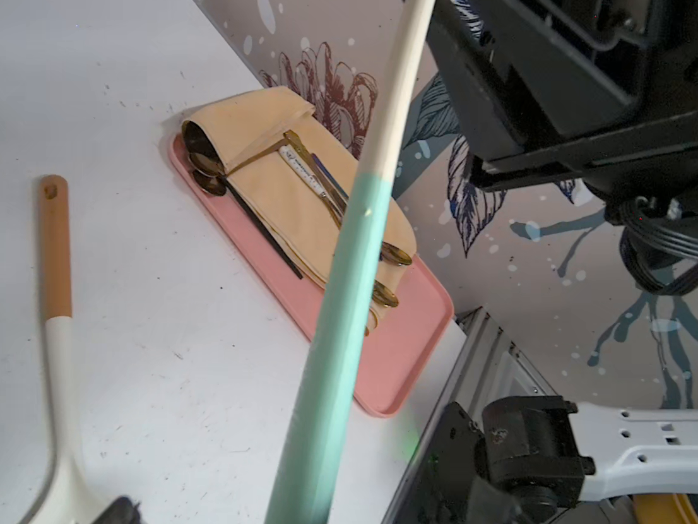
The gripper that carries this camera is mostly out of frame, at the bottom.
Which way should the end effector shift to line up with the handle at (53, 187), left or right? left
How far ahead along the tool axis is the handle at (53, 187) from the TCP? 28.6 centimeters
